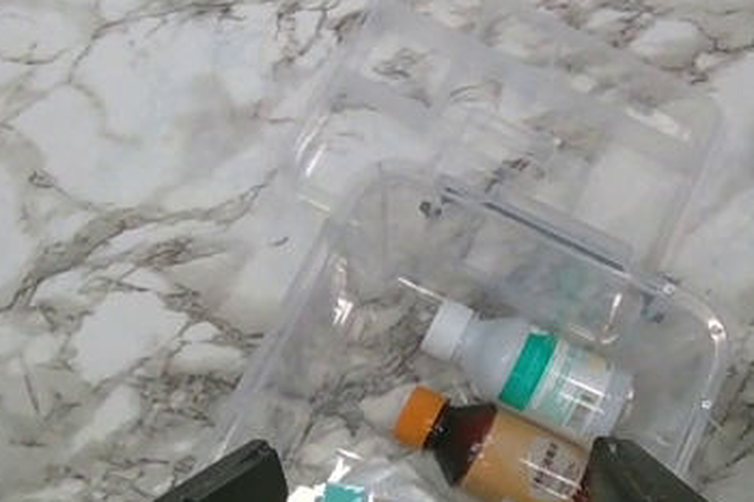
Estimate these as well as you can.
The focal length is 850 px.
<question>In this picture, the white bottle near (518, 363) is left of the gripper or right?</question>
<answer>right</answer>
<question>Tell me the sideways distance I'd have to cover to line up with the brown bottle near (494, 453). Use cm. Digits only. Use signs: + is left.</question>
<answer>-1.7</answer>
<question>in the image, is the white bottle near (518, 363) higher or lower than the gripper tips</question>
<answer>higher</answer>
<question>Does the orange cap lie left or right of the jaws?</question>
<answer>left</answer>
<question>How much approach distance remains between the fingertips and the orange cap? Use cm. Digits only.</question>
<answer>15.5</answer>
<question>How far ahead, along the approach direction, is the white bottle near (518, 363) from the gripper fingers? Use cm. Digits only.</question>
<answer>16.9</answer>
